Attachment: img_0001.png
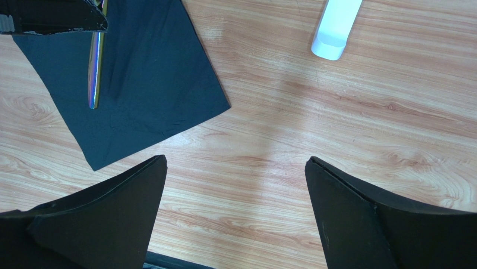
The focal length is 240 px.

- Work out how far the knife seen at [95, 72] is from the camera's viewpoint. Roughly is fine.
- about 27cm
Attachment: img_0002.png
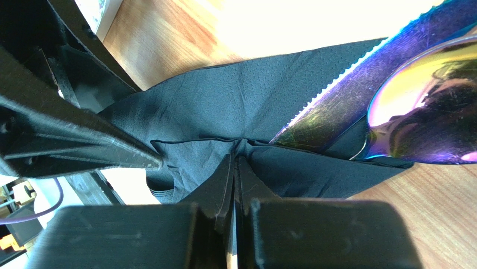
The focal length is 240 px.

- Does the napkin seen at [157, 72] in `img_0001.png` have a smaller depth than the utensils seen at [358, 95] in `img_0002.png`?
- nope
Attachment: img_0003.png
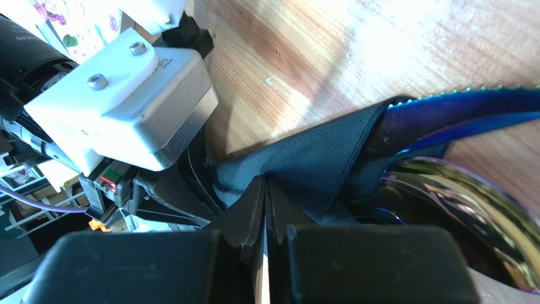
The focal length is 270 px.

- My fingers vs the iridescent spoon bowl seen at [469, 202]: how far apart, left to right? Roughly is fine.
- right: 6cm
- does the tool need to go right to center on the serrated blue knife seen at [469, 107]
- yep
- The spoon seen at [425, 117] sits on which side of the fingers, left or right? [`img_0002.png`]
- right
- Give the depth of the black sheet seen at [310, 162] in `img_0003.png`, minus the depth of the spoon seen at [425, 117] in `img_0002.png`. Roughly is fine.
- 4cm
